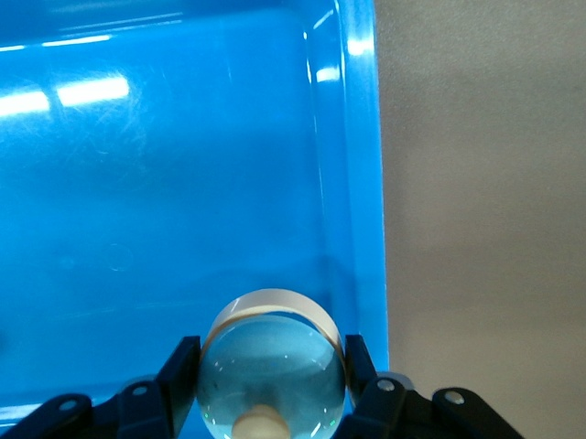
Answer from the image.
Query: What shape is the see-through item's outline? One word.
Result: Round
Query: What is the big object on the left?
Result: a shiny blue tray
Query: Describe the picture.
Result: A black gripper is around a clear, bluish rounded object with a cream rim and knob, over a glossy blue tray on a grey-brown surface.
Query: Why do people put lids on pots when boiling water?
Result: A lid traps heat, so the water boils faster.
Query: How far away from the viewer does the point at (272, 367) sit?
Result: The point at (272, 367) sits about 12.2 centimetres away.
